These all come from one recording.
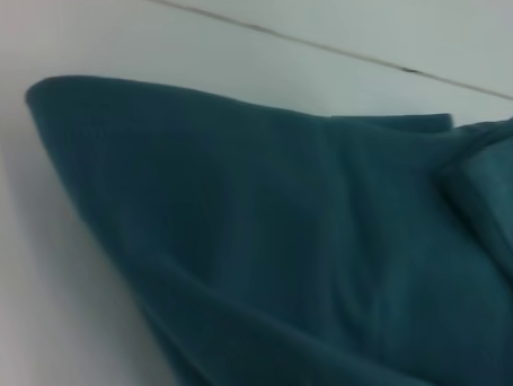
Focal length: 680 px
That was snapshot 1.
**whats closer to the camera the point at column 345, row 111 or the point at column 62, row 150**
point at column 62, row 150

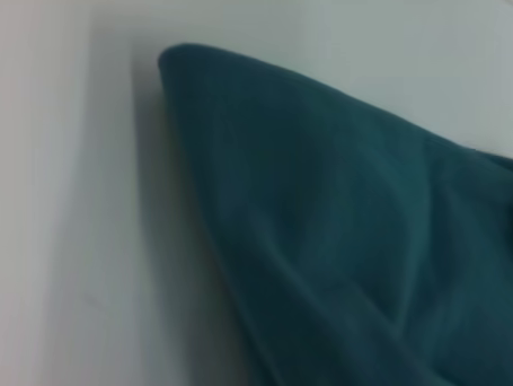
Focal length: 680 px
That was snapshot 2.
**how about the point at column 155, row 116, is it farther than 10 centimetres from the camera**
yes

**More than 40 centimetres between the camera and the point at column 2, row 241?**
no

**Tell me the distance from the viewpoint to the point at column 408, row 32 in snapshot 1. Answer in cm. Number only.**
41

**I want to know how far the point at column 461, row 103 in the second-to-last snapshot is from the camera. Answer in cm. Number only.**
40

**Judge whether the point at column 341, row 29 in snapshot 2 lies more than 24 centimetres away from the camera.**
yes

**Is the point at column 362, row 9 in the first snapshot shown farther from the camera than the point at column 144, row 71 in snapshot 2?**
yes

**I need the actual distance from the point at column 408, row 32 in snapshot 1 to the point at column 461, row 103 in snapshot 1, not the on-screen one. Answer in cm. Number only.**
5

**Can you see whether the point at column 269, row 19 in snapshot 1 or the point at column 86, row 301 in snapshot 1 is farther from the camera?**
point at column 269, row 19 in snapshot 1

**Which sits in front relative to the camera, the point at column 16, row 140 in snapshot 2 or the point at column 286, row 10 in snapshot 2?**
point at column 16, row 140 in snapshot 2

